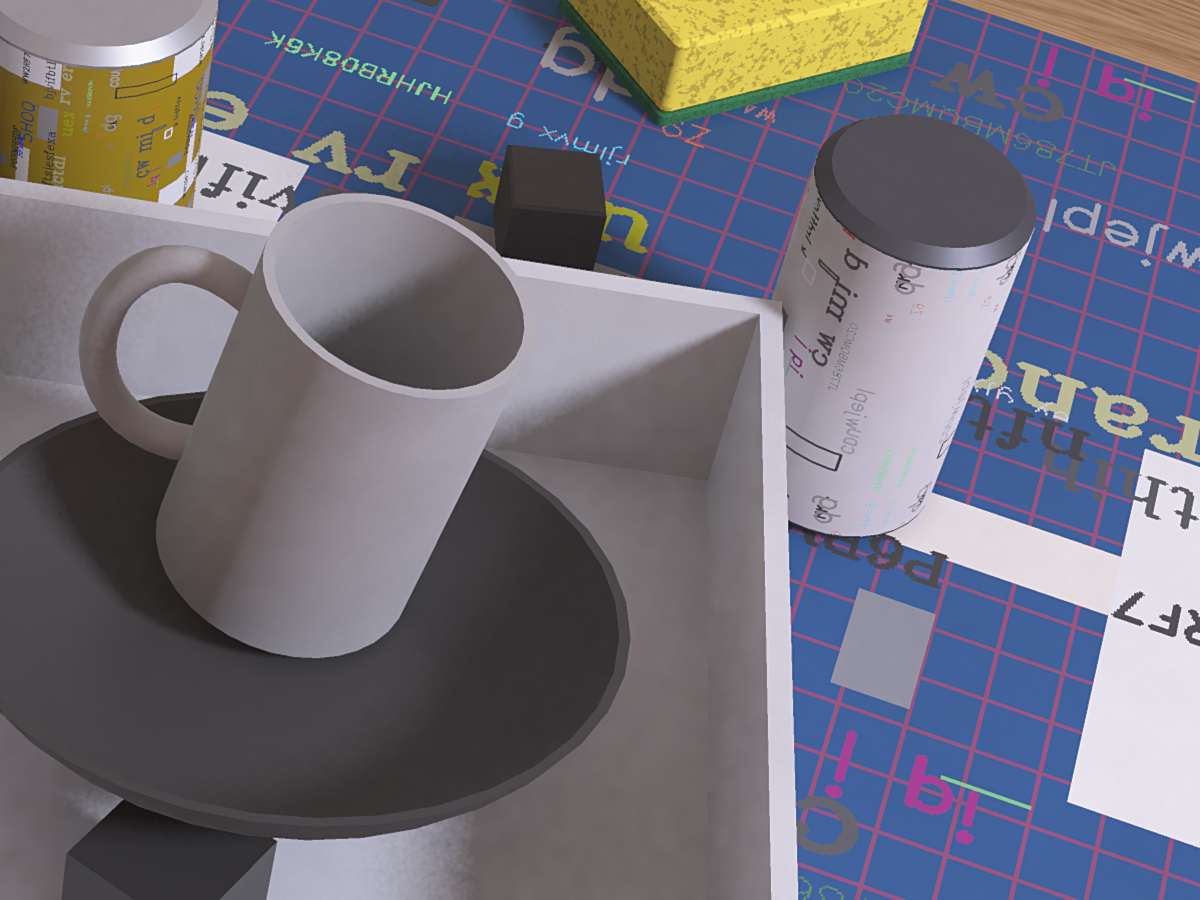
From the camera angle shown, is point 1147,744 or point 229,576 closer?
point 229,576

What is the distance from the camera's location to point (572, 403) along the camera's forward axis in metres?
0.92

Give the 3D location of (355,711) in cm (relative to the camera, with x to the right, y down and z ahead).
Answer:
(-6.5, 6.9, 80.2)

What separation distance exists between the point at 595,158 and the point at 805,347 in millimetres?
137

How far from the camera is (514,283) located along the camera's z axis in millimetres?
783

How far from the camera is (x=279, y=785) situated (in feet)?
2.54

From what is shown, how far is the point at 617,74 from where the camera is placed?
107.3 centimetres

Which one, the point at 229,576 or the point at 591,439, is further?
the point at 591,439

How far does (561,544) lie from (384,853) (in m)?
0.10

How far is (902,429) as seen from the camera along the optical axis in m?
0.90

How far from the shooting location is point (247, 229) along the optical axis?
0.87 meters

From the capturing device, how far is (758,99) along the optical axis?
107.7 cm

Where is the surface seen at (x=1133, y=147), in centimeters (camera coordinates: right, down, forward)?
(19.5, -11.0, 110.5)

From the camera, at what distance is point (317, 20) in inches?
41.96

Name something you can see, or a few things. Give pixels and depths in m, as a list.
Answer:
- bowl (281,725): 0.792 m
- can (891,313): 0.865 m

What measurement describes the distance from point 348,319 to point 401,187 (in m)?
0.20

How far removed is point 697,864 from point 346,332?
0.575ft
